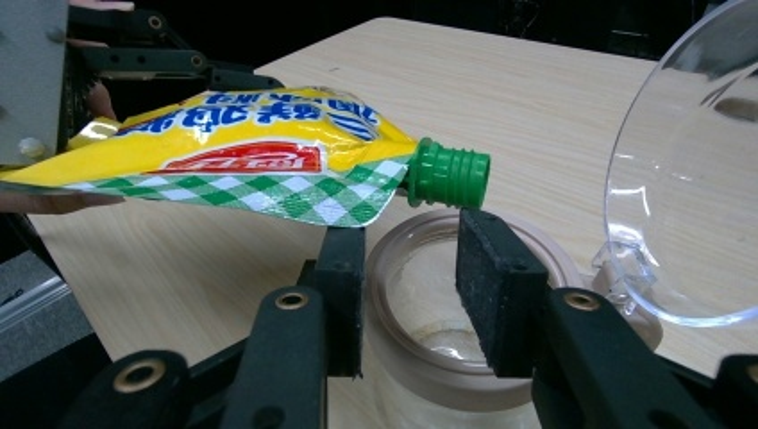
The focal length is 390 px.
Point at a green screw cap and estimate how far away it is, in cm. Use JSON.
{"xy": [449, 172], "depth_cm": 10.3}
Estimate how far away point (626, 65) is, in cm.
46.8
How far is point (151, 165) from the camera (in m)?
0.110
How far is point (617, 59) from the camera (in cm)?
48.1
